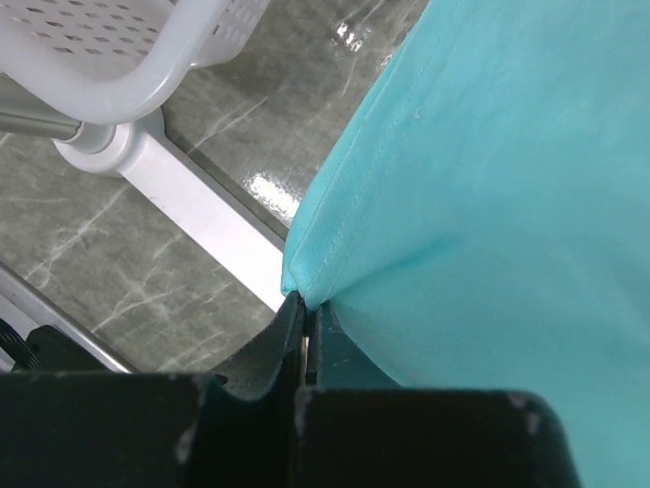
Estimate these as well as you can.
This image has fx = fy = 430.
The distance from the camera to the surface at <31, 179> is 29cm.
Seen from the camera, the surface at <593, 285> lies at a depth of 18cm.
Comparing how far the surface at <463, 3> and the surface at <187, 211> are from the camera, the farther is the surface at <187, 211>.
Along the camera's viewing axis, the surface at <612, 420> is 18cm out.
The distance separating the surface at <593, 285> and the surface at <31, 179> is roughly 34cm.
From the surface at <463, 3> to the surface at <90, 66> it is 15cm.
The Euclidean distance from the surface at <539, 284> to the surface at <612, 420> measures 7cm.
